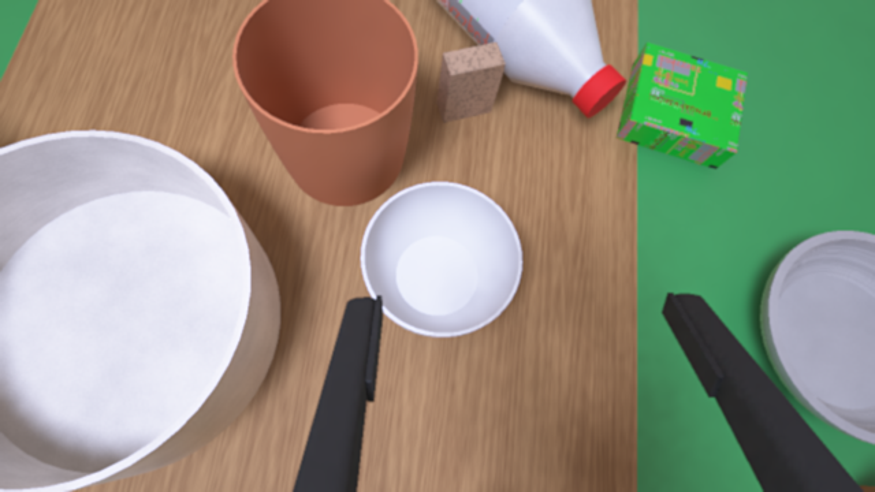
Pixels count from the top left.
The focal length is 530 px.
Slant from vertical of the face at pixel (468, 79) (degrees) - 0 degrees
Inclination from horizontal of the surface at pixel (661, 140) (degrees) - 90 degrees
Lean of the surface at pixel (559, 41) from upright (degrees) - 49 degrees
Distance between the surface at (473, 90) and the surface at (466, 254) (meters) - 0.10 m
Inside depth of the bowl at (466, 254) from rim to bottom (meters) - 0.04 m
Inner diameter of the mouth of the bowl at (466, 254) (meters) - 0.08 m
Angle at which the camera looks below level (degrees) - 71 degrees
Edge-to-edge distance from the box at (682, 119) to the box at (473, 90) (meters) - 0.08 m
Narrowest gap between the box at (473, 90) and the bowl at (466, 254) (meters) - 0.06 m
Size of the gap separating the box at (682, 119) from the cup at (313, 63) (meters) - 0.14 m
